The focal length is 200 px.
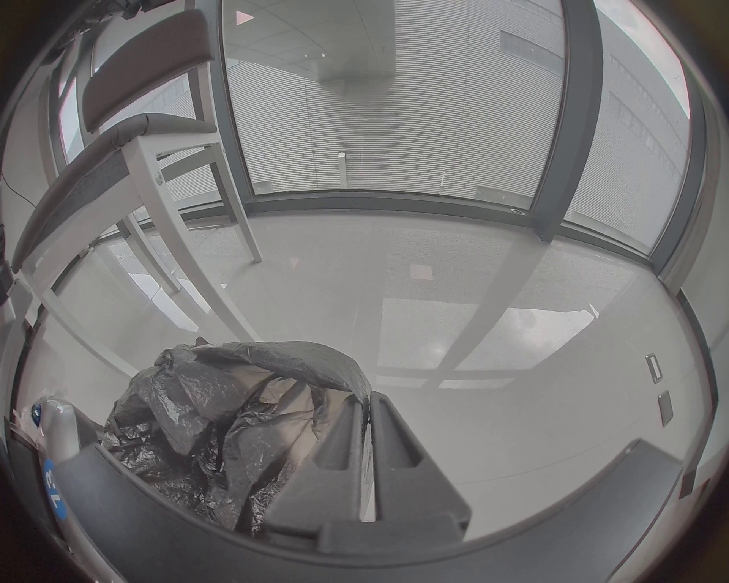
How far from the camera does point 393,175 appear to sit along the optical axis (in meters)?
0.773

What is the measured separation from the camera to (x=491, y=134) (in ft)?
1.882

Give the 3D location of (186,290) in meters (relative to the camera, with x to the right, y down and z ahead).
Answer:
(-0.610, -0.003, 0.523)

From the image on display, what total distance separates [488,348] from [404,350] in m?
0.192

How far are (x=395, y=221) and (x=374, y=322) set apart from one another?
0.484 metres

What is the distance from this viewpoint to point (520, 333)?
0.396 meters

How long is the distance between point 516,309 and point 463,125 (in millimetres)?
715

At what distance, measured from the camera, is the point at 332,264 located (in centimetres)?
58.7

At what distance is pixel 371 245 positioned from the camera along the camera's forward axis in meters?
0.647

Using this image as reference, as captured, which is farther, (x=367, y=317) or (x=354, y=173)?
(x=354, y=173)

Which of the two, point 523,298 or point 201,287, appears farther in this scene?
point 523,298

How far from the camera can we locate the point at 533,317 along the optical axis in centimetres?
42.6

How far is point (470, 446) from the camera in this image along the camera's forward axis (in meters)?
0.255

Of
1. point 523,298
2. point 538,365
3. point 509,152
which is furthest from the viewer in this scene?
point 509,152

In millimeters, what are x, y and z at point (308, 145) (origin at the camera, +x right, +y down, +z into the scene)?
(-249, -631, 712)

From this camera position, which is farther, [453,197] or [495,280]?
[453,197]

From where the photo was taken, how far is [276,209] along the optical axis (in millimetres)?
856

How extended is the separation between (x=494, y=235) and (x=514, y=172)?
13.17 inches

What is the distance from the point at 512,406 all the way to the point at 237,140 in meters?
1.367

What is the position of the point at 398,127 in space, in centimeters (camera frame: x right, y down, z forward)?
(12.9, -64.6, 62.9)

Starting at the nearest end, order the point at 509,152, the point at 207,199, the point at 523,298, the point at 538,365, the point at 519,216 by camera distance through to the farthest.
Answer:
the point at 538,365
the point at 523,298
the point at 509,152
the point at 519,216
the point at 207,199

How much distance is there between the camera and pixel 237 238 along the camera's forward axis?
0.730m

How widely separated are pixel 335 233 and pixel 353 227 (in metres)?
0.073
